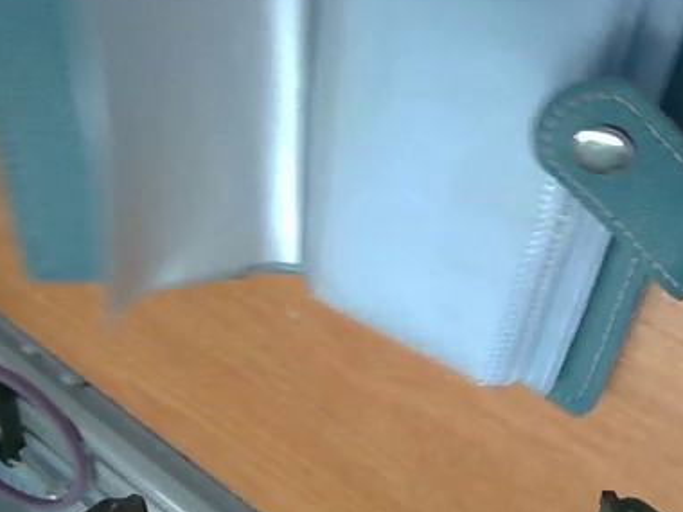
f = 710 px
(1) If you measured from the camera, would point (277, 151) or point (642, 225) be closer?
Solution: point (642, 225)
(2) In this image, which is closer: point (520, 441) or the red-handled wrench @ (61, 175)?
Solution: not found
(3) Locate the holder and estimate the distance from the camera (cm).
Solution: (426, 148), 13.9cm
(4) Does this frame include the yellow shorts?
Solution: nope
